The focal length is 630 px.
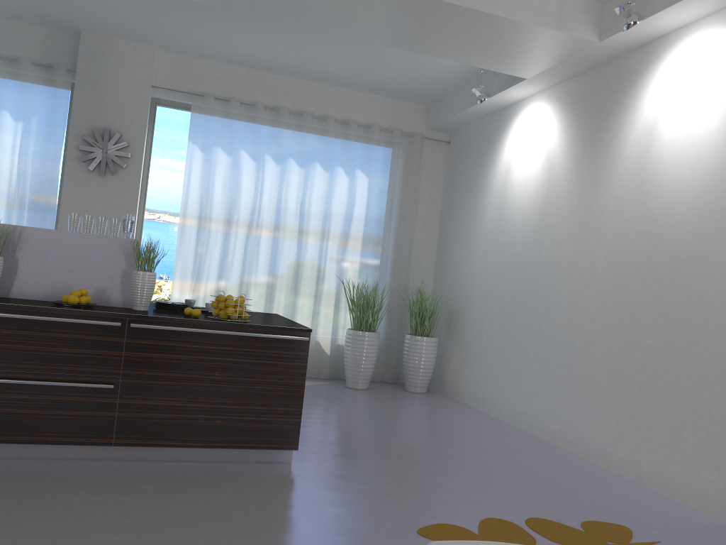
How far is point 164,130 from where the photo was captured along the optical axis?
23.3ft

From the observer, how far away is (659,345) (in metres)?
4.31

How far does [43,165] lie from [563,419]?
565 cm

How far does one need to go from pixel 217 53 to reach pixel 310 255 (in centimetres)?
246

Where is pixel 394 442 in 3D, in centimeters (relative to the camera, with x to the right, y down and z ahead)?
(24, 129, 478)

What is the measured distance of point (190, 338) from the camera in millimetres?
3725

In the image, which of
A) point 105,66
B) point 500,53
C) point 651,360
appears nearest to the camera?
point 651,360

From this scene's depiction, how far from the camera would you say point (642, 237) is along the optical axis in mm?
4566

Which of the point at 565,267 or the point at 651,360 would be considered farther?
the point at 565,267

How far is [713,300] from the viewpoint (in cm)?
393

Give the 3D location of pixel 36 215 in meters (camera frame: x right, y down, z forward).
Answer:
(-3.38, -0.59, 6.52)

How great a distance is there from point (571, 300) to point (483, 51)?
2.20m

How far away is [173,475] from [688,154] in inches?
152

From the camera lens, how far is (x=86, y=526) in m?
2.71

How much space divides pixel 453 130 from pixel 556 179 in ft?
8.00

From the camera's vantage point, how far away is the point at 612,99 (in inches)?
199

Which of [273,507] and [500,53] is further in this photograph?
[500,53]

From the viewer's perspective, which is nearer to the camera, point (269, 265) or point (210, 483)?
point (210, 483)

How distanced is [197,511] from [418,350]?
4.37 m

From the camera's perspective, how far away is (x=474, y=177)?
23.6 feet

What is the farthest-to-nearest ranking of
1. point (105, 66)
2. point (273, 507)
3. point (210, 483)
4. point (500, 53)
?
1. point (105, 66)
2. point (500, 53)
3. point (210, 483)
4. point (273, 507)

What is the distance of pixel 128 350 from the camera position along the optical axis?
3622mm

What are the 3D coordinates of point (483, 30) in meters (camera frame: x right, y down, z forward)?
(0.92, -1.85, 4.82)
